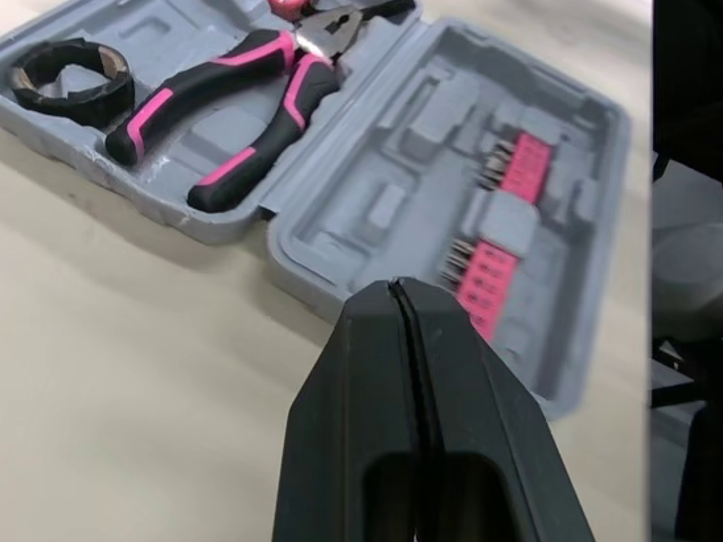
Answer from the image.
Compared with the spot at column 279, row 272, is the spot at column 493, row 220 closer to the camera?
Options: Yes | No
No
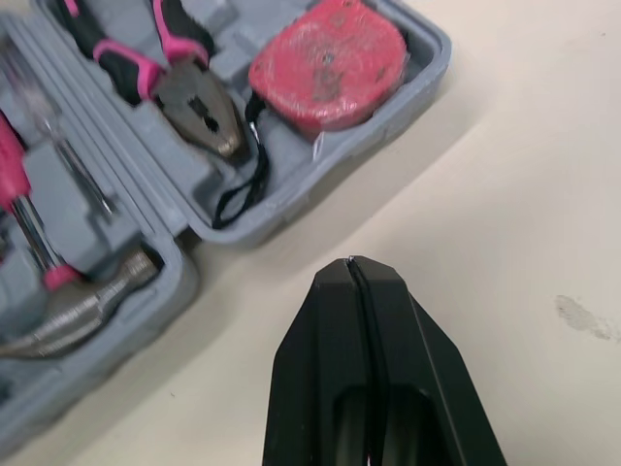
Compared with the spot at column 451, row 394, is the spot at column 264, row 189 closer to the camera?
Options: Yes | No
No
